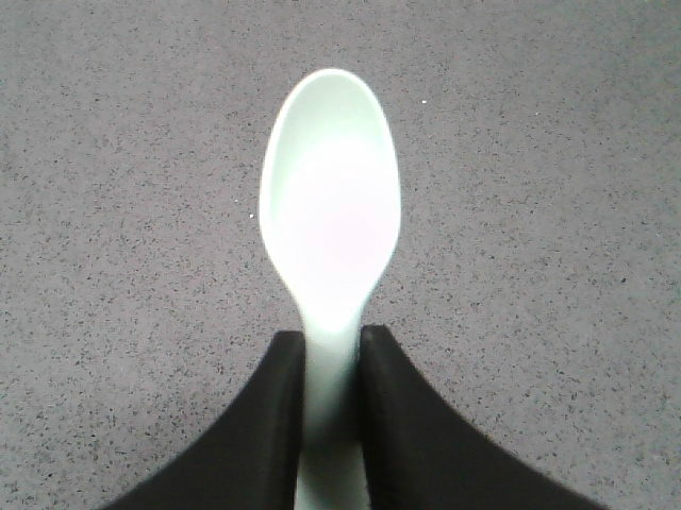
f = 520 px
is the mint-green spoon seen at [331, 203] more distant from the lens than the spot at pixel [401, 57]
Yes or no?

no

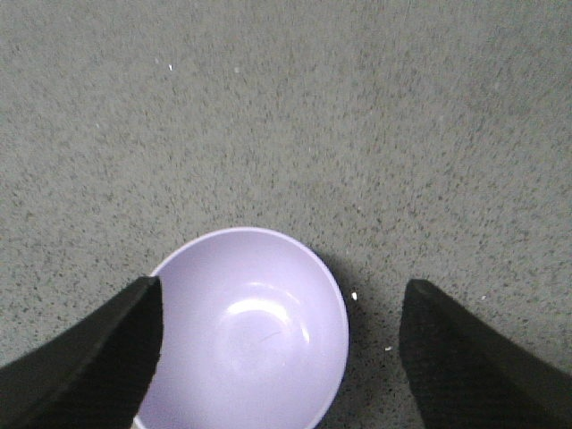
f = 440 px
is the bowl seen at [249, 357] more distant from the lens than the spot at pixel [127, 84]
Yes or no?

no

